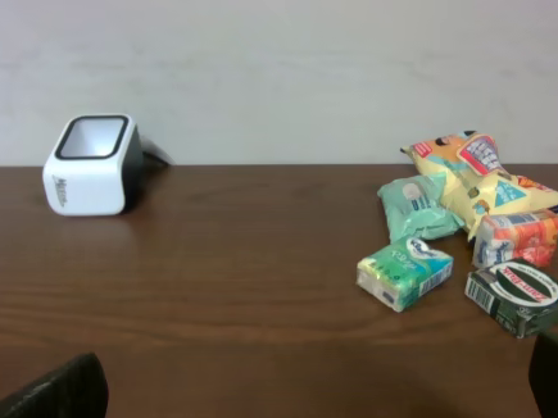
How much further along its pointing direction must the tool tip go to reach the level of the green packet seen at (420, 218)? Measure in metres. 0.315 m
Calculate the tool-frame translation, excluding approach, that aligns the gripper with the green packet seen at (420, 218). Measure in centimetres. right 11.2 cm; down 9.4 cm
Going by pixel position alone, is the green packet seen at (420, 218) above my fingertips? yes
